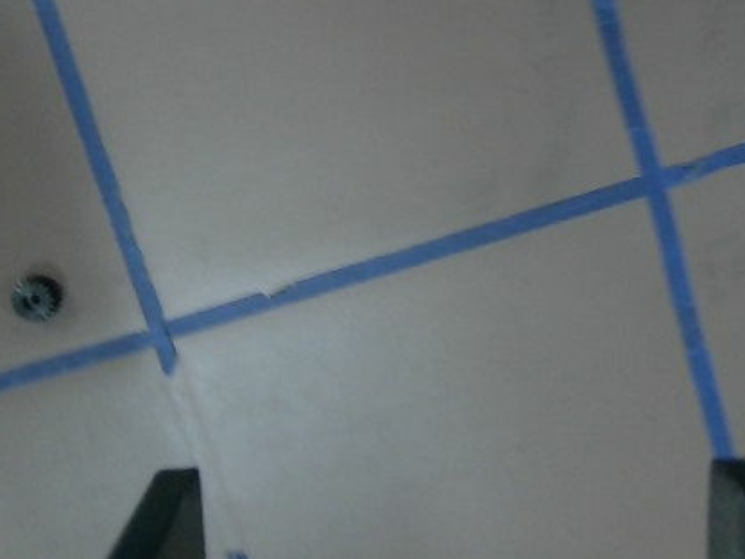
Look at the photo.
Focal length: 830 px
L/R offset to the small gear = Left: 18.3 cm
